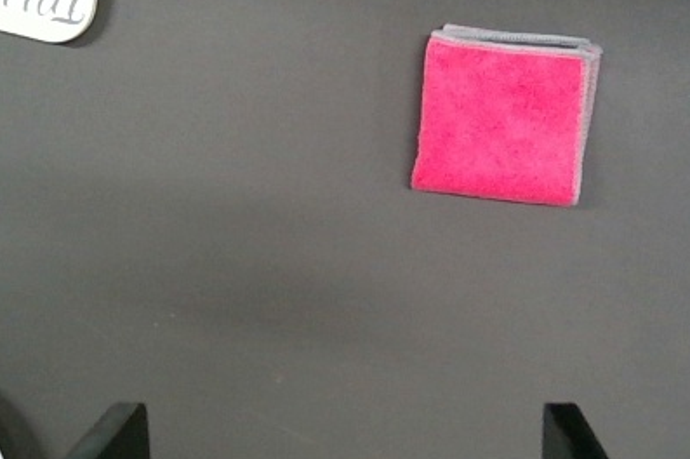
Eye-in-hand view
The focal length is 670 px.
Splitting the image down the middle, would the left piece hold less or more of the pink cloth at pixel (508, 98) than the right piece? less
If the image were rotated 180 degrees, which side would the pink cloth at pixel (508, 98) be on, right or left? left
